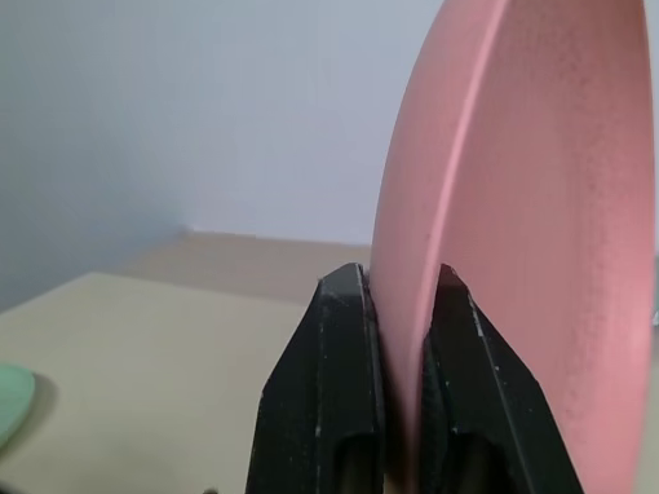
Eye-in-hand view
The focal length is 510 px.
Given the surface at (496, 361) and the surface at (32, 450), return the one closer to the camera.
The surface at (496, 361).

Less than 0.04 metres from the camera: is that where the surface at (299, 352) is?
No.

Is the surface at (408, 369) nearer to the camera than the surface at (552, 384), or the other way round?
The surface at (408, 369).

Checking: how far is the surface at (452, 109) from my camera right now? Round it.
0.07 metres.

